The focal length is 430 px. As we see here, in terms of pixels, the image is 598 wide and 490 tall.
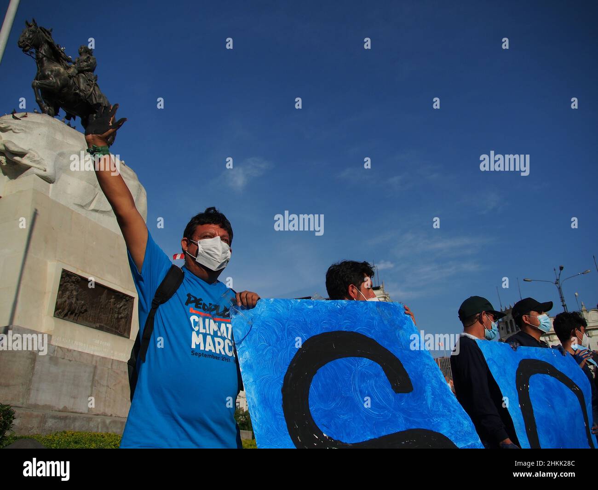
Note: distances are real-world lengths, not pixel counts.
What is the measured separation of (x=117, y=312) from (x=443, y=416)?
8527mm

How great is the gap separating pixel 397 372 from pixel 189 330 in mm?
1519

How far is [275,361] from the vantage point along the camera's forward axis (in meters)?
2.91

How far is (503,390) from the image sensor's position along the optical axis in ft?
12.6

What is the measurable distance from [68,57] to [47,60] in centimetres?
68

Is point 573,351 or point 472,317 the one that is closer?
point 472,317

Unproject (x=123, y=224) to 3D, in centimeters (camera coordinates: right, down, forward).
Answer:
(-116, -14, 285)

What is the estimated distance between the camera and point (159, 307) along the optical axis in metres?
2.88

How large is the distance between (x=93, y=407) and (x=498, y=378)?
7334mm

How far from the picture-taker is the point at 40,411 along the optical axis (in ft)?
22.6

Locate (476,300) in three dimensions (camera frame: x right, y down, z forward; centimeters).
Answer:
(184, 57, 448)

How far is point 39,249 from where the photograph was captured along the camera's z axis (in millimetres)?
8617

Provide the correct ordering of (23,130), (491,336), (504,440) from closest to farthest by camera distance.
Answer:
(504,440) < (491,336) < (23,130)

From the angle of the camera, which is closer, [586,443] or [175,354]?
[175,354]

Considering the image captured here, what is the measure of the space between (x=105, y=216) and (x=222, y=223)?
8411 millimetres

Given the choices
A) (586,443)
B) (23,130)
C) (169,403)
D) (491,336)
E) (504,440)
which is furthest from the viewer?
(23,130)

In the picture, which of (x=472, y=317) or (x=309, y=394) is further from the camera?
(x=472, y=317)

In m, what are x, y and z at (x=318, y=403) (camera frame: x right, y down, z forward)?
(0.12, 1.03, 2.81)

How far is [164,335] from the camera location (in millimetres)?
2783

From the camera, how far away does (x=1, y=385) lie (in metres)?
6.80

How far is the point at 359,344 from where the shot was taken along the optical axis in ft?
10.5

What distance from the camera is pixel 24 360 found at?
7141 mm

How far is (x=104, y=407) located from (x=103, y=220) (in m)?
4.53
